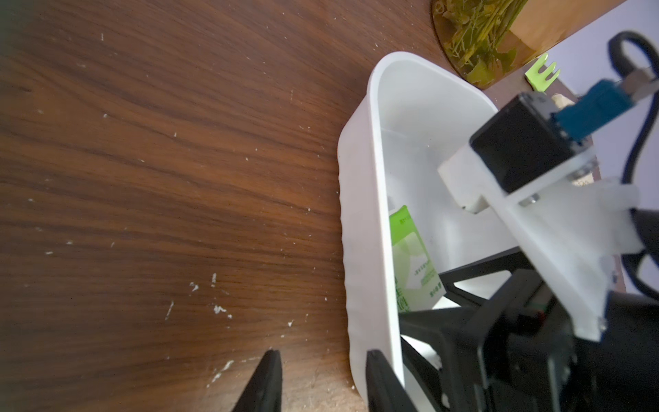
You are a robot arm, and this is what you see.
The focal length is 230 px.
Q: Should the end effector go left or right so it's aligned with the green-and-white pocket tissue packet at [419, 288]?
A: right
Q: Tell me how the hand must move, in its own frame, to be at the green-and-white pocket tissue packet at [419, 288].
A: right 6.6 cm, down 2.9 cm, forward 7.0 cm
